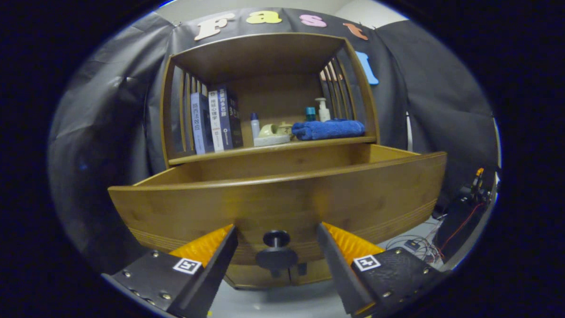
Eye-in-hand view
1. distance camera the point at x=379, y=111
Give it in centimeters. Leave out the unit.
73.5
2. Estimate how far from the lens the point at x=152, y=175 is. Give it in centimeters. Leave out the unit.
54.5
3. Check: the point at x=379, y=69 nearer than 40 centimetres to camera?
no
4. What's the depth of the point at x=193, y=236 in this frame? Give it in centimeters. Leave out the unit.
13.7
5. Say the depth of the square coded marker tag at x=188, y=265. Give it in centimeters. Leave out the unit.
5.3
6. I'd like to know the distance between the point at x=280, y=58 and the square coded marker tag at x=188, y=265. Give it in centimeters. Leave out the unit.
65.6
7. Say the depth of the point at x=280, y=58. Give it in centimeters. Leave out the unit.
46.8
